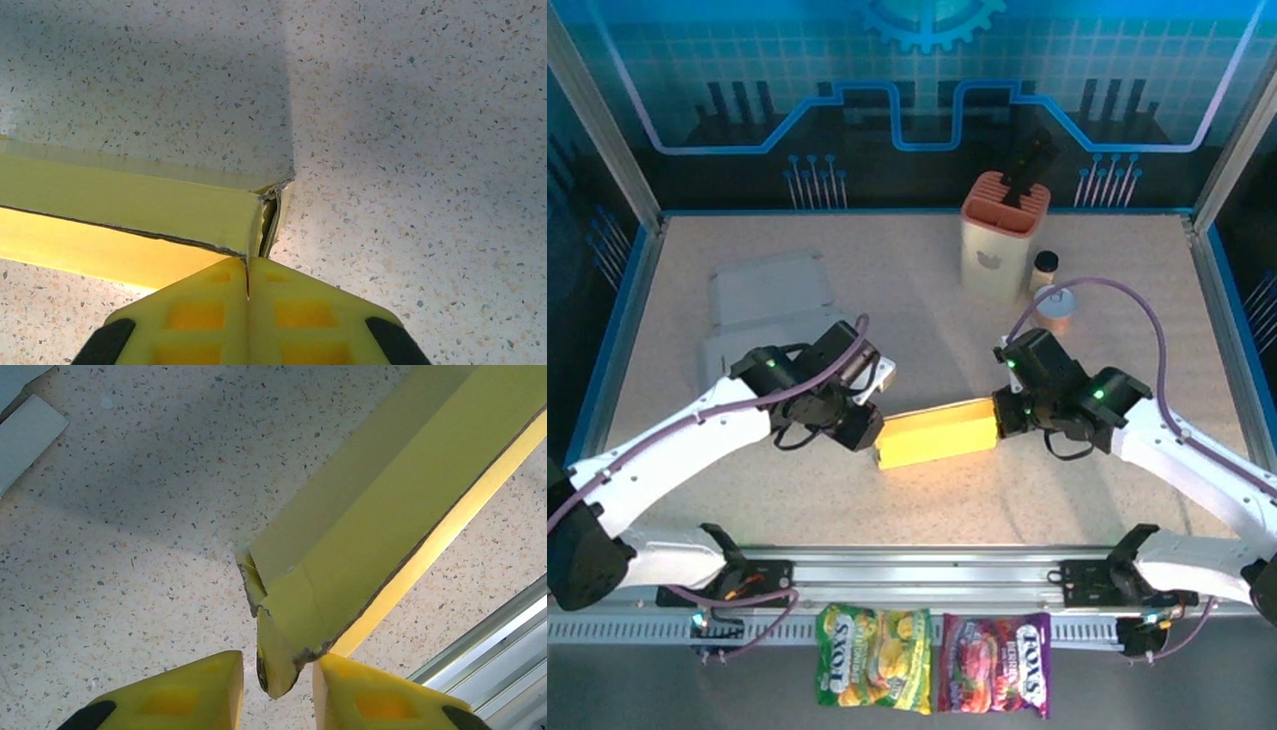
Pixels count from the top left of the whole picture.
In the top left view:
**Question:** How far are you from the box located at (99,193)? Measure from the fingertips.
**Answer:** 47 mm

